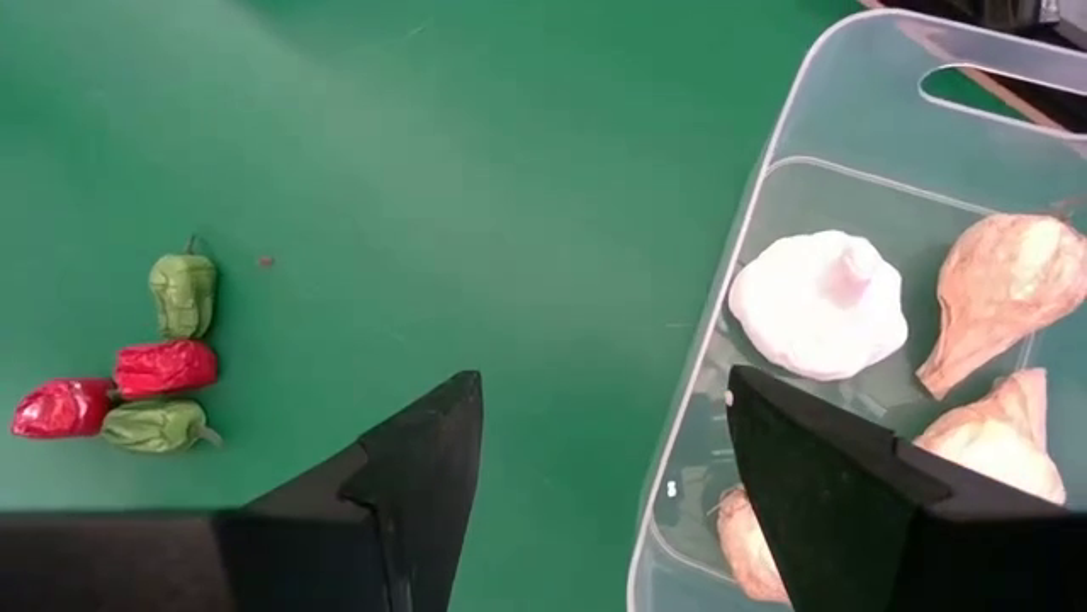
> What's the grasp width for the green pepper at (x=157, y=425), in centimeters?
2.2 centimeters
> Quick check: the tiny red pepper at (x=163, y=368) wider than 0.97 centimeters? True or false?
true
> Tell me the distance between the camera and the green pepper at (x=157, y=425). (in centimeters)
22.2 centimeters
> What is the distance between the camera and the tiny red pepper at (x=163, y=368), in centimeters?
22.5 centimeters
